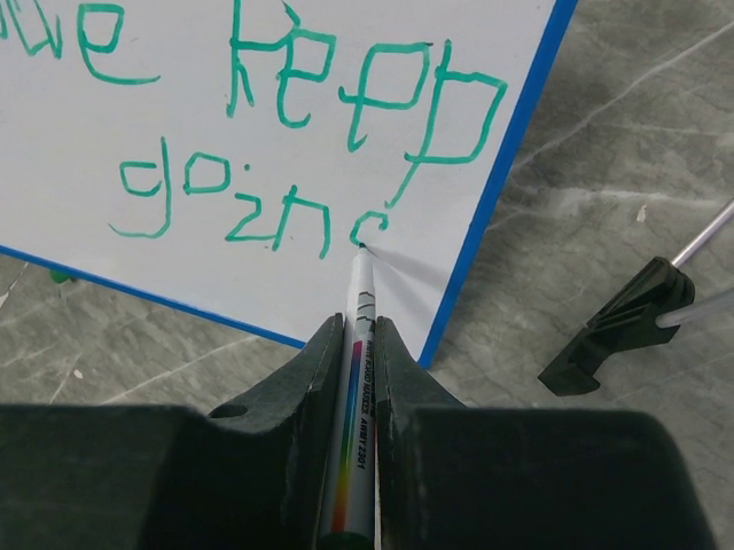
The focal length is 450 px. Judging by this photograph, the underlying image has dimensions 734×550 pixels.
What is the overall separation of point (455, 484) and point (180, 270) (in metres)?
0.224

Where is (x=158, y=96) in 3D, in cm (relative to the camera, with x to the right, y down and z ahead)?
(-8.5, -6.9, 17.5)

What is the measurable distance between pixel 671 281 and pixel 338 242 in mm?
133

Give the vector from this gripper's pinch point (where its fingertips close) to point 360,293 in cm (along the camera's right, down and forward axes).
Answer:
(0.0, -1.1, 0.5)

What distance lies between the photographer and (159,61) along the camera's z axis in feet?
0.545

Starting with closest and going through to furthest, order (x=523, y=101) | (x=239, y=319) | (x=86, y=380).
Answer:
(x=523, y=101)
(x=239, y=319)
(x=86, y=380)

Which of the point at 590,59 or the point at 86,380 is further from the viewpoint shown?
the point at 86,380

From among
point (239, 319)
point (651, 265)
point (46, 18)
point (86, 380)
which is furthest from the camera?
point (86, 380)

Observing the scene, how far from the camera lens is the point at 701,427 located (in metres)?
0.200

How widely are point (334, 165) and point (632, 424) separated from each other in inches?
6.08

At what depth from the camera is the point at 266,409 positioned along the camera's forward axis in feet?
0.248

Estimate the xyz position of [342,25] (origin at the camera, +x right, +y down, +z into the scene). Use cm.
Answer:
(-1.1, -8.0, 14.5)

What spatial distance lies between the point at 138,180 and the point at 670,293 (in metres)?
0.226

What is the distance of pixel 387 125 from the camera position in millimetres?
161

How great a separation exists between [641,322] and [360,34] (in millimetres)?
143

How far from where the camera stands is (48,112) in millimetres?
191

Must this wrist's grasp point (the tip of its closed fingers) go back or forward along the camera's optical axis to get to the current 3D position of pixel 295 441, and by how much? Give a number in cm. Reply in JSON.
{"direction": "back", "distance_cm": 8.8}

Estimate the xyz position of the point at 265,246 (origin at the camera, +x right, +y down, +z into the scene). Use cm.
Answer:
(-5.1, -1.2, 20.7)

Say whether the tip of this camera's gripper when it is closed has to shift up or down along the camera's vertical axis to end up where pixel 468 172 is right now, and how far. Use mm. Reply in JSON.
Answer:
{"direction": "up", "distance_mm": 55}

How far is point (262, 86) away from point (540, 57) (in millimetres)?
96

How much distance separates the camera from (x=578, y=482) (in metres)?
0.032

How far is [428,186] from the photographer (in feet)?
0.561

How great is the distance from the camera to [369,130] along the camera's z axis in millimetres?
163

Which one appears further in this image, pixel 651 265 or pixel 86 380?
pixel 86 380

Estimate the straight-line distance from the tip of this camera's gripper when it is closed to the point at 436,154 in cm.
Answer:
6.9

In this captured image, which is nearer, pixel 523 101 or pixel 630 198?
pixel 523 101

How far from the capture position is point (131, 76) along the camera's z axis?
17.2 cm
